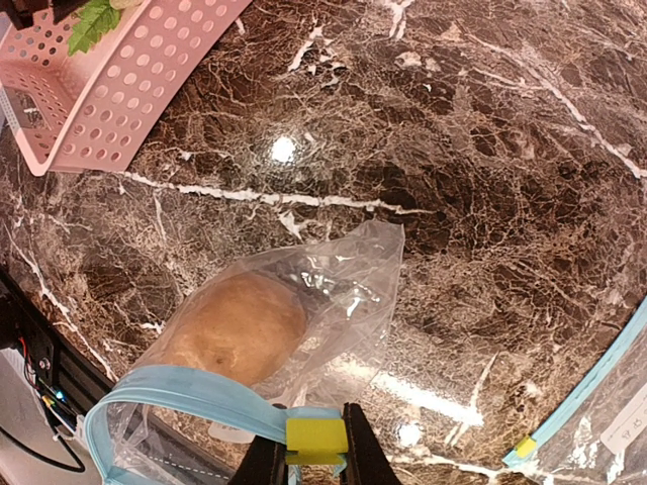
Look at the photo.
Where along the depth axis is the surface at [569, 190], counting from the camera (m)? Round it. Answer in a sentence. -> The surface at [569, 190] appears at a camera distance of 0.17 meters.
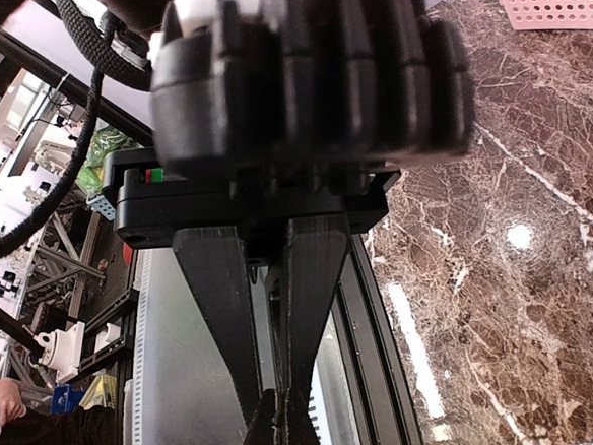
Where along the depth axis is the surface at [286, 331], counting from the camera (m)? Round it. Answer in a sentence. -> The surface at [286, 331] appears at a camera distance of 0.10 meters.
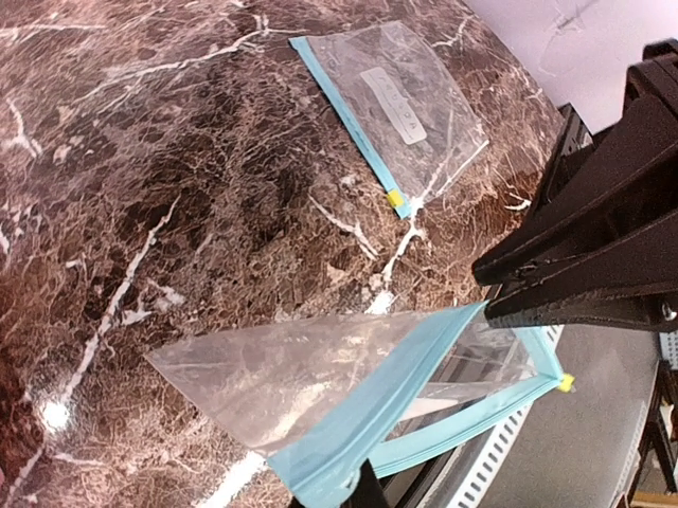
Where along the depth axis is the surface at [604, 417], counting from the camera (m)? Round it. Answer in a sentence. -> The surface at [604, 417] appears at a camera distance of 0.38 meters.
